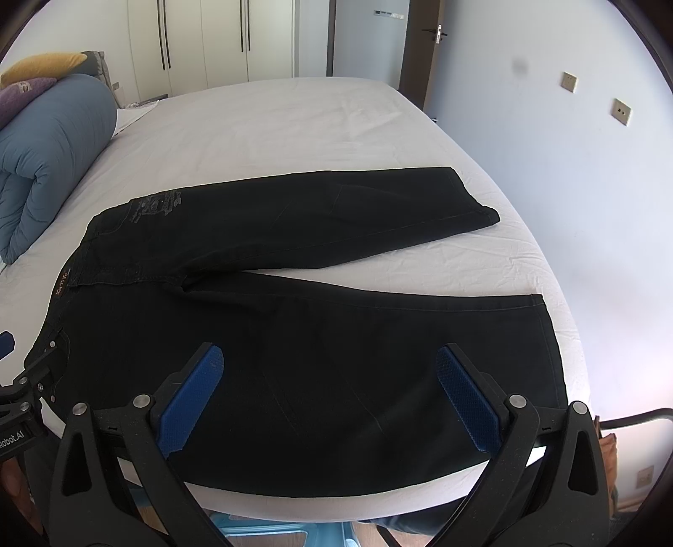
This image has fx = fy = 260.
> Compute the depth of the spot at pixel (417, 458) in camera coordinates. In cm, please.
28.6 centimetres
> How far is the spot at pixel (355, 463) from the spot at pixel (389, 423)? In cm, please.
7.5 centimetres
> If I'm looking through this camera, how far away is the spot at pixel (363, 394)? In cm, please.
34.5 centimetres
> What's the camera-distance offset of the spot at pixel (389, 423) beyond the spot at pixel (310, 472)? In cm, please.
4.8 centimetres
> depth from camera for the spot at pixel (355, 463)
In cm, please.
28.2 centimetres
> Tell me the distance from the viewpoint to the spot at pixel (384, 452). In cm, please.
29.2 centimetres
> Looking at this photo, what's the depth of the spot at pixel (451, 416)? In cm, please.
32.3 centimetres
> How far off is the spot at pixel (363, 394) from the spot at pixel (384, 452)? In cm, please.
9.3 centimetres
